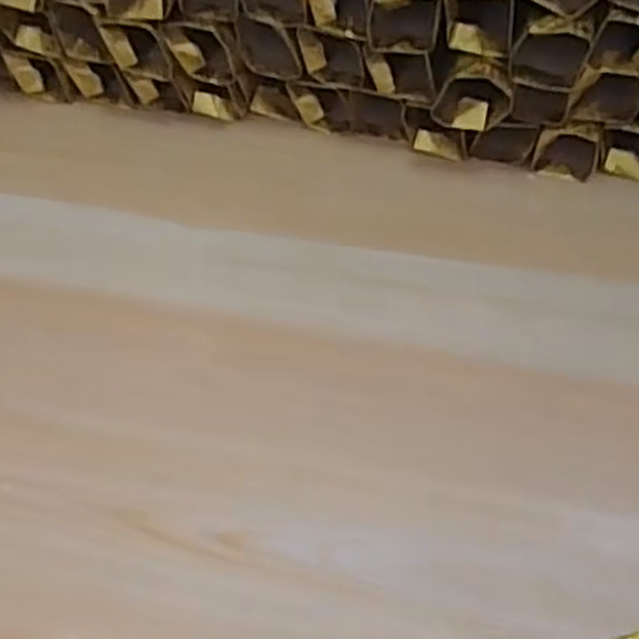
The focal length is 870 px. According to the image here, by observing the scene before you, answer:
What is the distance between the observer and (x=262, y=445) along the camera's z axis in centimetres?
32.6

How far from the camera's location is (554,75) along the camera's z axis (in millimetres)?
371

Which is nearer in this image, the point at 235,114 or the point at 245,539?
the point at 245,539

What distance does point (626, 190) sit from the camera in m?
0.40

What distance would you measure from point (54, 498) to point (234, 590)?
77 mm

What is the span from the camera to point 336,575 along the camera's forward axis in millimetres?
294

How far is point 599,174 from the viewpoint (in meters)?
0.41

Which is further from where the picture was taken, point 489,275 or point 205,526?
point 489,275

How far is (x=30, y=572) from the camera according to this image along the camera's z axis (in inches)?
11.78

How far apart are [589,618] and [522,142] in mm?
220

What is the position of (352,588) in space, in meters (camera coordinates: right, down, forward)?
(0.012, 0.091, 0.291)

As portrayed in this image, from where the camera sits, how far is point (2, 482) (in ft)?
1.06

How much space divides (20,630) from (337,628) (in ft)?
0.34

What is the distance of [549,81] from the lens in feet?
1.22

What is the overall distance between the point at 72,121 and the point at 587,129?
258 millimetres

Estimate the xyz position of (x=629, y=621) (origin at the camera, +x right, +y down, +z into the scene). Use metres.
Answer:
(0.102, 0.099, 0.280)

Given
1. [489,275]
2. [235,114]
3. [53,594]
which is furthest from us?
[235,114]

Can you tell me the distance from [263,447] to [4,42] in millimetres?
256

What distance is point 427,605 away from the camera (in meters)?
0.29

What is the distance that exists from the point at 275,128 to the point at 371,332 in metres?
0.14

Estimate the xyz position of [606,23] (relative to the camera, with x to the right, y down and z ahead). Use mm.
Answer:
(119, -122, 355)

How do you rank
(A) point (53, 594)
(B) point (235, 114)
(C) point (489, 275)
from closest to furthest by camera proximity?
(A) point (53, 594) < (C) point (489, 275) < (B) point (235, 114)
